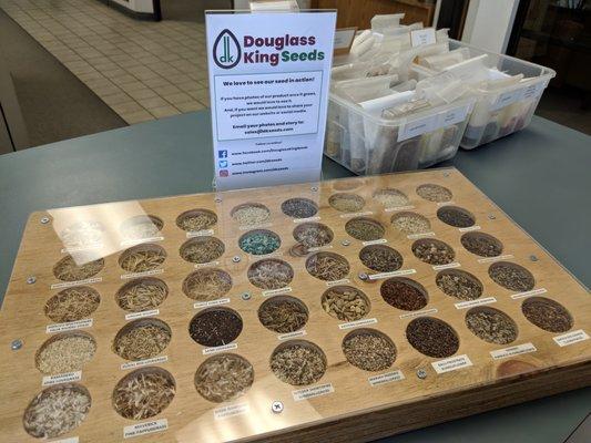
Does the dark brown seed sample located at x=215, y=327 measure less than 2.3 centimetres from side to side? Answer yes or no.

No.

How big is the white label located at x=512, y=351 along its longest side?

Around 4.4 centimetres.

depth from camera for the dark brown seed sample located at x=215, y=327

Around 66.8 centimetres.

